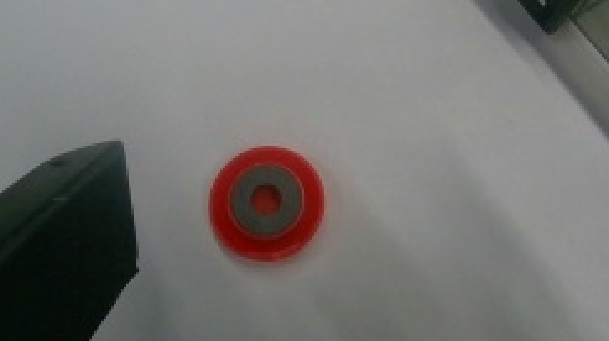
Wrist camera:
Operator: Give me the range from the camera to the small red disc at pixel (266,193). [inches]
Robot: 5.4 inches or so.
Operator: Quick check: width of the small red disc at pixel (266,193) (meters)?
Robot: The small red disc at pixel (266,193): about 0.029 meters.
